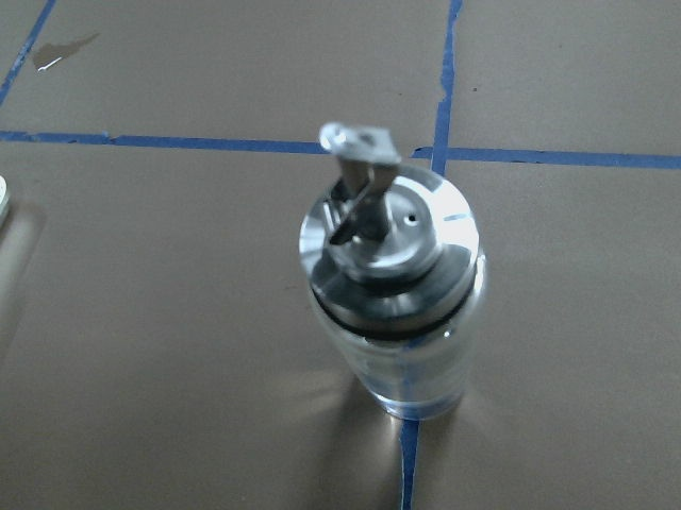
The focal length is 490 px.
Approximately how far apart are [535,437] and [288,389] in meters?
0.14

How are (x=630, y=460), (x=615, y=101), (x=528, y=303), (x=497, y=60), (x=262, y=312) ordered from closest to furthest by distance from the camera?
(x=630, y=460) < (x=528, y=303) < (x=262, y=312) < (x=615, y=101) < (x=497, y=60)

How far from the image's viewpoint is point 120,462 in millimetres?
291

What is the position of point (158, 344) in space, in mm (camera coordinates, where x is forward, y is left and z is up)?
(319, 119, -59)

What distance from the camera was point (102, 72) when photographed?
1.434 feet

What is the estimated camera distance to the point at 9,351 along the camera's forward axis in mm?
333

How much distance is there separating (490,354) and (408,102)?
0.20 meters

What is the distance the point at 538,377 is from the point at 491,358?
0.089 feet

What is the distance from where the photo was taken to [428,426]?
0.27m

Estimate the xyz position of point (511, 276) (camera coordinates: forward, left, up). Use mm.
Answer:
(301, -104, -14)

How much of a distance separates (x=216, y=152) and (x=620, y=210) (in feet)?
0.93

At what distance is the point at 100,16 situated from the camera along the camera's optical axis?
47.0cm

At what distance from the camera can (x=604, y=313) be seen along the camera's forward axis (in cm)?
28.4

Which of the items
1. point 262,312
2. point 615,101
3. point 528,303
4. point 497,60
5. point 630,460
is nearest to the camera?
point 630,460

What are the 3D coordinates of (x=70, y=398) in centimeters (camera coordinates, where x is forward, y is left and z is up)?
(31.2, 17.2, -9.3)

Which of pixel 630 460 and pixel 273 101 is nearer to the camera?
pixel 630 460

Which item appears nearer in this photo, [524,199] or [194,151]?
[524,199]

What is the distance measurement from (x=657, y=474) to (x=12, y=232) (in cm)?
44.9

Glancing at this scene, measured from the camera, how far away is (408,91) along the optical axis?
14.71 inches

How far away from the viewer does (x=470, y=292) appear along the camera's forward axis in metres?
0.15

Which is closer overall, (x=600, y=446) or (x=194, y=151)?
(x=600, y=446)

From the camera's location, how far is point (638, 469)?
0.25m

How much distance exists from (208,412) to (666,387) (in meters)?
0.26
